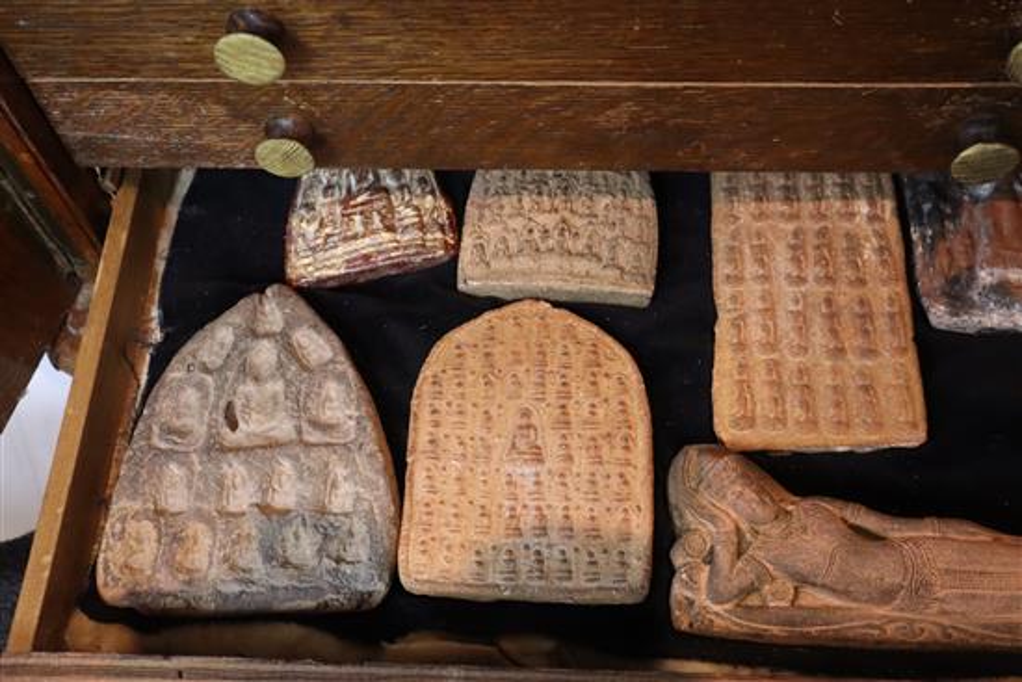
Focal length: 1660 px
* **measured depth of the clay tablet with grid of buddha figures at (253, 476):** 82.4 centimetres
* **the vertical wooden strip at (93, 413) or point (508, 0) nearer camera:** Point (508, 0)
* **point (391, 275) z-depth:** 89.5 centimetres
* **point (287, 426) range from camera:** 83.5 centimetres
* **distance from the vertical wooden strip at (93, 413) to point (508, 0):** 31.2 centimetres
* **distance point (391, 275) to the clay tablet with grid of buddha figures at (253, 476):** 13.9 centimetres
